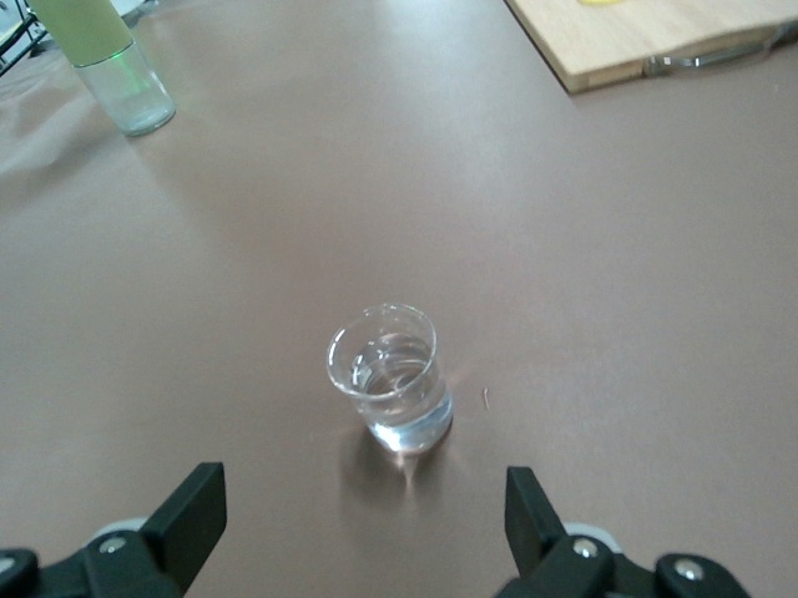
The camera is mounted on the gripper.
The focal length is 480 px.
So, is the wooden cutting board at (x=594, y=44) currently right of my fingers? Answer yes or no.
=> yes
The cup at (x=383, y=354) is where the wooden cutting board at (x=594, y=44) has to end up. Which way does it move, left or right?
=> left
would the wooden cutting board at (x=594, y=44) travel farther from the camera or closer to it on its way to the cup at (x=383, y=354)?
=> closer
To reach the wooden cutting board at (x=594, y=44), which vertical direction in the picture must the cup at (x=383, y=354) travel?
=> up
